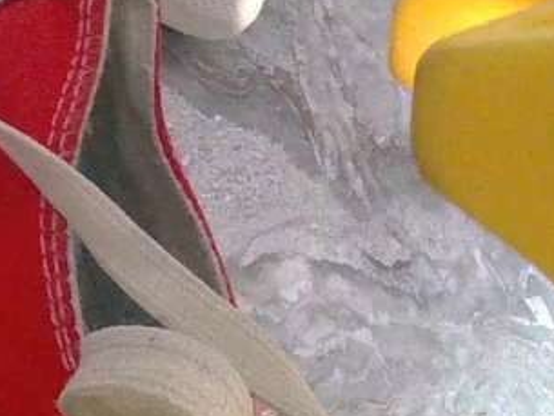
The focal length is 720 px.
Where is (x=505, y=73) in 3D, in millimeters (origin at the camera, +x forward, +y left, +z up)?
(69, -21, 13)

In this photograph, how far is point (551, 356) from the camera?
1.385 feet

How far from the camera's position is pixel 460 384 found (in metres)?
0.326

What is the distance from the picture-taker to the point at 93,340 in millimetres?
86

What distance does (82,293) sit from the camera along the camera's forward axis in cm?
11.3

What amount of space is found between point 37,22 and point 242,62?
0.551ft

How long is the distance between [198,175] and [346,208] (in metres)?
0.088

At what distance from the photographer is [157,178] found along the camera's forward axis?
13.7cm

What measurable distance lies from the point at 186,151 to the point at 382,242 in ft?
0.382

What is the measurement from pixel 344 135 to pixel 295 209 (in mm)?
69

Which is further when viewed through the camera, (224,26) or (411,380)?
(411,380)

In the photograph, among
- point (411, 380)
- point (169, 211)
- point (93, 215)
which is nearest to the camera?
point (93, 215)

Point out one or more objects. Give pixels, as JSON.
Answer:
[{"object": "lace", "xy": [100, 224]}]

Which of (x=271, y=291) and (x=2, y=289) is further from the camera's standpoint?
(x=271, y=291)

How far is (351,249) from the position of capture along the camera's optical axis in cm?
29.8

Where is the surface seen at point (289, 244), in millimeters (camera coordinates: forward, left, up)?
(266, -4, -14)

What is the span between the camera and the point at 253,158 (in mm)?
269

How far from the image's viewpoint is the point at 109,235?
11.1 centimetres
